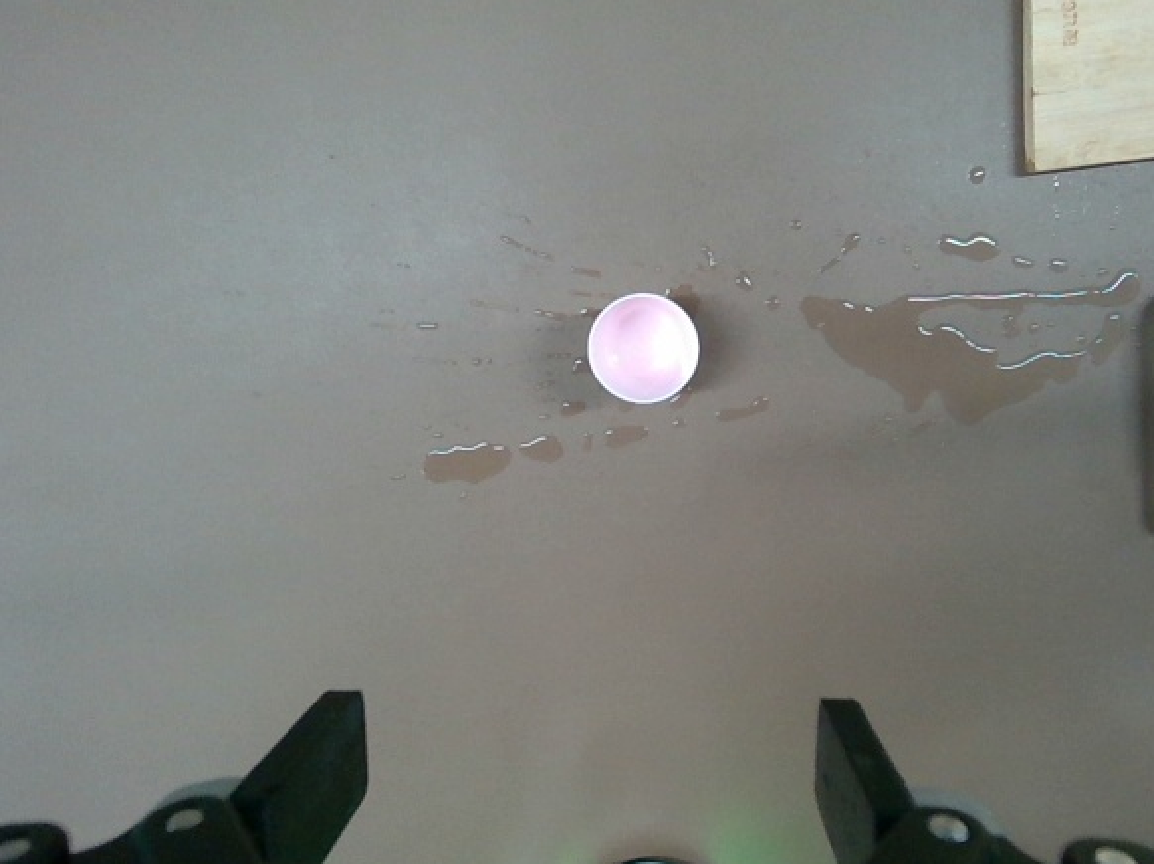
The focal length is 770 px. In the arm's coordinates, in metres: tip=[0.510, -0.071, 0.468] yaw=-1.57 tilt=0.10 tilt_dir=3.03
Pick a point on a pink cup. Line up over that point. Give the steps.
Pink cup: at (645, 343)
Going straight down, the gripper lands at: (634, 418)
Gap right in the picture ~ 0.010 m
Gap up in the picture ~ 0.063 m
Picture right, in the arm's axes = (cos(yaw), sin(yaw)) = (cos(-1.57), sin(-1.57)) = (0.001, -1.000)
Picture up, in the arm's axes = (-sin(yaw), cos(yaw)) = (1.000, 0.001)
Move = gap right * picture right + gap up * picture up = 0.010 * (0.001, -1.000) + 0.063 * (1.000, 0.001) = (0.063, -0.010) m
New position = tip + move = (0.510, -0.071) + (0.063, -0.010) = (0.573, -0.081) m
Distance to move = sqrt(0.063**2 + (-0.010)**2) = 0.064 m
Already lined up (within 0.02 m)? 0.064 >= 0.02, so no
